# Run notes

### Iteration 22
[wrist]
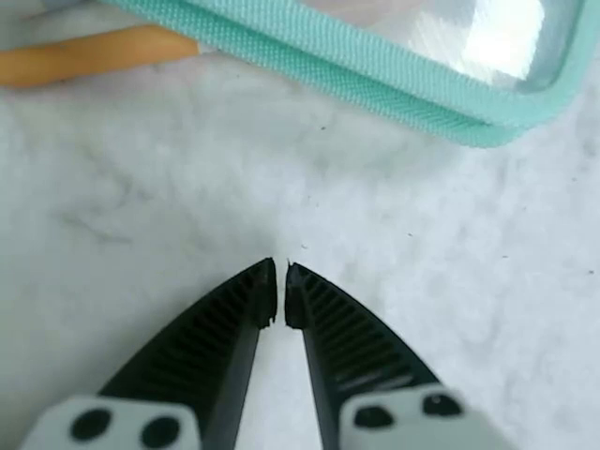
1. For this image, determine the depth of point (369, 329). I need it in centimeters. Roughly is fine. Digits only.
11
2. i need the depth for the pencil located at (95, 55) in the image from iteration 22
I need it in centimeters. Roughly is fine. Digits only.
14

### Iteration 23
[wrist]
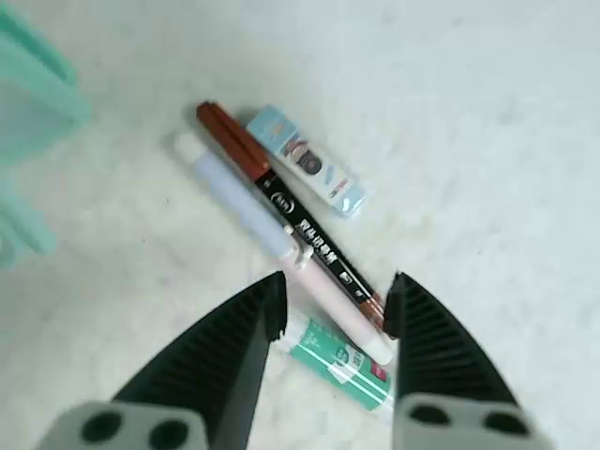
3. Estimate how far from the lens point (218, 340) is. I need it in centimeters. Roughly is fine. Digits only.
10

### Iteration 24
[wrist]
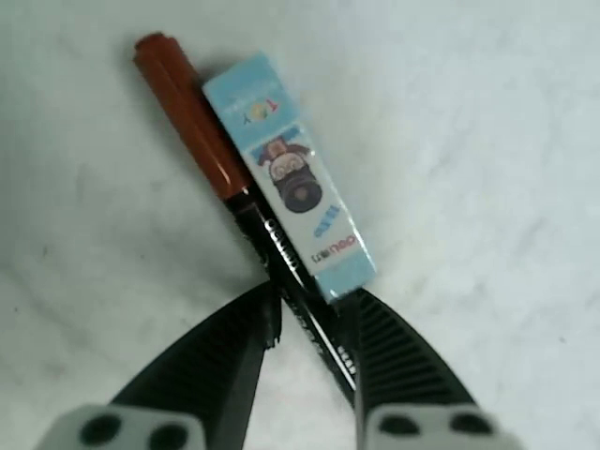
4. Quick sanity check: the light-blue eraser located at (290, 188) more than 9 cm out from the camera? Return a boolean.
True
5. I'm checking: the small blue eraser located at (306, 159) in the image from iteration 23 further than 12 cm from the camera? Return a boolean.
True
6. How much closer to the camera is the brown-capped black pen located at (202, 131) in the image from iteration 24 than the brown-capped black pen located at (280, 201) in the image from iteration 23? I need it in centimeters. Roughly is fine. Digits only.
9

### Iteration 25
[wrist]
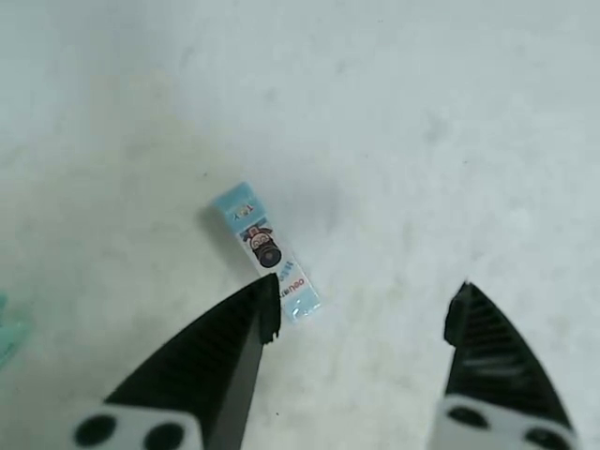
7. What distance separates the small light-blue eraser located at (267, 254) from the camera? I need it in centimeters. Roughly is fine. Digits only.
17
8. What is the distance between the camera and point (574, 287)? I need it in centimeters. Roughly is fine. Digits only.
19

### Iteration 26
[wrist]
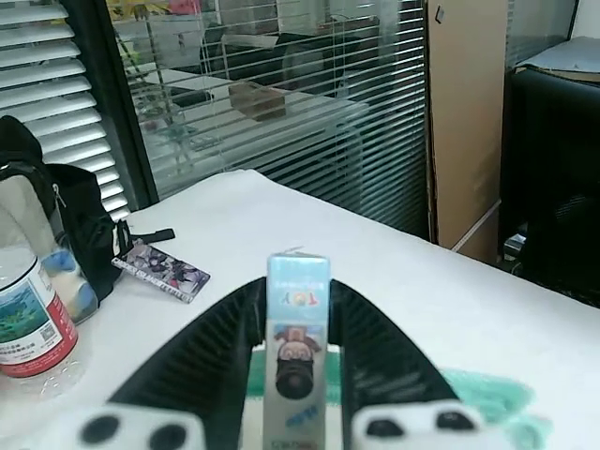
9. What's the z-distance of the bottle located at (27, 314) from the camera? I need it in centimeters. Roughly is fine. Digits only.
32
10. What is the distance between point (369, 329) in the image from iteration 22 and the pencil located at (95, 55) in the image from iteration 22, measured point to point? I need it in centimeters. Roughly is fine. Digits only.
12

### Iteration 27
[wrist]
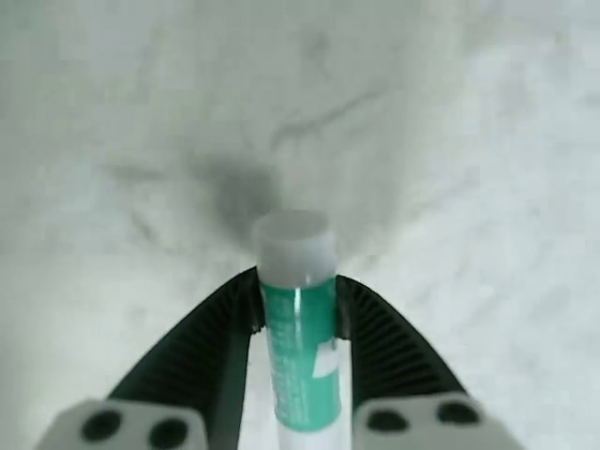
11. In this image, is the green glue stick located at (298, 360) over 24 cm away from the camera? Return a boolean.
False
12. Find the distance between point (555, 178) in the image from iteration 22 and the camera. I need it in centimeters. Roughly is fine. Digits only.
19
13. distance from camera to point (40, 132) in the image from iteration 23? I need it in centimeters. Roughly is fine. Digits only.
18
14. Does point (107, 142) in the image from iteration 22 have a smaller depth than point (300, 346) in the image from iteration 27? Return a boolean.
False
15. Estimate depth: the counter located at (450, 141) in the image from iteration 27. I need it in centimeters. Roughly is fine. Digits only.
15
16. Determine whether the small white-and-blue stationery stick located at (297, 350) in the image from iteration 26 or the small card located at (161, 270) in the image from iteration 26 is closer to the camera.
small white-and-blue stationery stick
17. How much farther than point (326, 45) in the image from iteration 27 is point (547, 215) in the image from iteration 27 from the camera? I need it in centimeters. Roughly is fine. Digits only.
3
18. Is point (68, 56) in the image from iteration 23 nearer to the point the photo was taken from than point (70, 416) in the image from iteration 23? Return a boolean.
False
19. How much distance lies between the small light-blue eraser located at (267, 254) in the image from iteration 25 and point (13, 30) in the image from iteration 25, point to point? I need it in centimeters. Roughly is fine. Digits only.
17
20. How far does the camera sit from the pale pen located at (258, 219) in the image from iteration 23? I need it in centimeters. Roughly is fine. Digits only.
20
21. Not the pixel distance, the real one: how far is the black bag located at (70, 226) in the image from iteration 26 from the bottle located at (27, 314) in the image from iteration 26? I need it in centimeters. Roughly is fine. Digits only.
11
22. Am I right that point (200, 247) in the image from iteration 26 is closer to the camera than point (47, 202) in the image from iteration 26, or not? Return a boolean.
False
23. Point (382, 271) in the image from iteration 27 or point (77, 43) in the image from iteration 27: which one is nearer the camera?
point (77, 43) in the image from iteration 27
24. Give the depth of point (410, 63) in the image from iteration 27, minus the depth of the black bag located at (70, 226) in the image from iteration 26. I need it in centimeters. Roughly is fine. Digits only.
-27
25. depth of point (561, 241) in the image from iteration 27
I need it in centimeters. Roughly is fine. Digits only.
17
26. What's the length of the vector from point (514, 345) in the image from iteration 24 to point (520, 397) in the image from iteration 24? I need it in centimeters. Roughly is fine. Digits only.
2
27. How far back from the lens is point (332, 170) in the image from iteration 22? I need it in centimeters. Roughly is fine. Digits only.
17
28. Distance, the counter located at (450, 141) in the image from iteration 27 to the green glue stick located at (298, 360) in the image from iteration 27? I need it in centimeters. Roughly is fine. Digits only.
9
